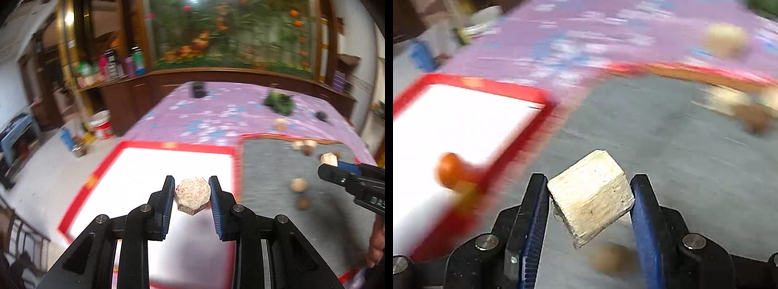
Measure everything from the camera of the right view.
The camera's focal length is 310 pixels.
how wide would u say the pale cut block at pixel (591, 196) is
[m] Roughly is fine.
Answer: About 0.03 m across.
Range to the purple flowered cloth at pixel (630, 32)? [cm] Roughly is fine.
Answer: The camera is 41 cm from the purple flowered cloth at pixel (630, 32).
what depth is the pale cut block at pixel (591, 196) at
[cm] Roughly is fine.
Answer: That's 11 cm.
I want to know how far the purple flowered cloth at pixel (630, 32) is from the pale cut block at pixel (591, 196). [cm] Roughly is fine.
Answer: ~34 cm
